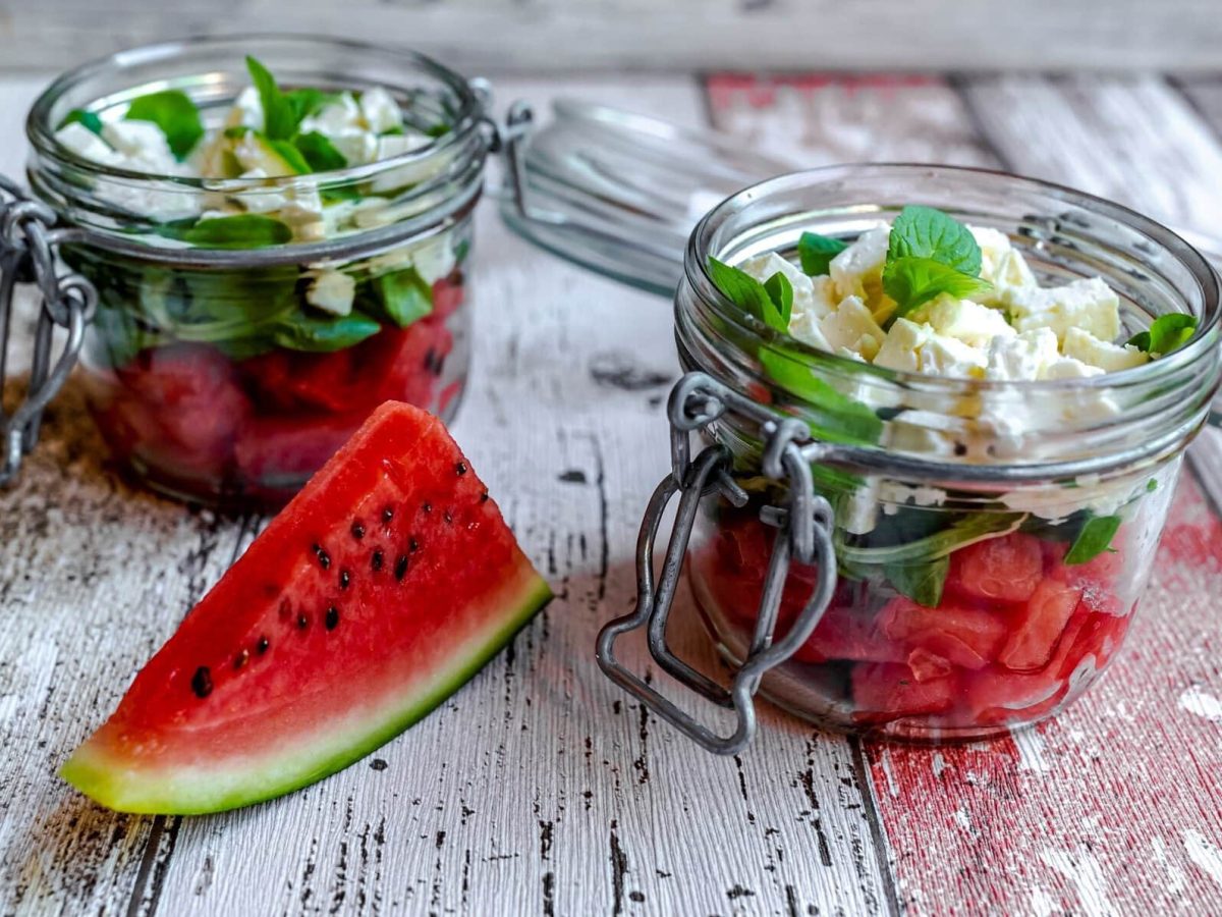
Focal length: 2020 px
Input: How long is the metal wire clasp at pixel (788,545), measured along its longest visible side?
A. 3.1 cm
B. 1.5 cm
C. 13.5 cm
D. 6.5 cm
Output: D. 6.5 cm
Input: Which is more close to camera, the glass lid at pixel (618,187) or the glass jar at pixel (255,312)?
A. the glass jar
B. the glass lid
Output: A. the glass jar
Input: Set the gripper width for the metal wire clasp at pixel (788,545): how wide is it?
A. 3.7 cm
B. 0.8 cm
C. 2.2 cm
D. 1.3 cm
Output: A. 3.7 cm
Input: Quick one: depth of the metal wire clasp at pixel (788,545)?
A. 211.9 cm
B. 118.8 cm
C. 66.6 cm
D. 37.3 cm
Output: D. 37.3 cm
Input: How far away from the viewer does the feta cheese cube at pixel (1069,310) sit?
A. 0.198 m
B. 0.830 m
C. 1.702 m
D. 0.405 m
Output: D. 0.405 m
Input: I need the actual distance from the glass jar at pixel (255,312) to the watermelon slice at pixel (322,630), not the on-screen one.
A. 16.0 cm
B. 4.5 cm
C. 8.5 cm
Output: C. 8.5 cm
